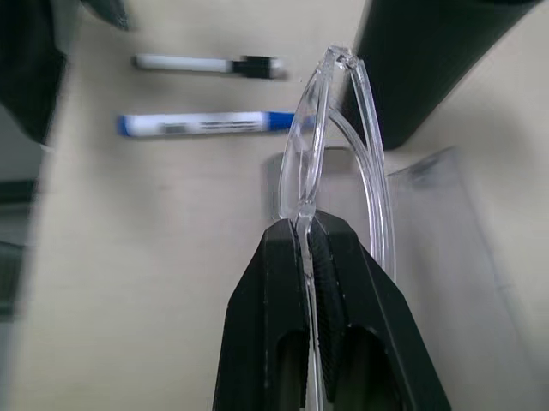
### Depth of the surface at <51, 232> from the viewer (cm)? Digits only.
18.7

### Camera distance of the surface at <366, 282> (cm)? Digits only.
6.6

### Depth of the surface at <232, 124> from the viewer (cm)? Digits only.
22.2

### How far back from the lens is the surface at <184, 62> (cm)? Digits only.
24.1

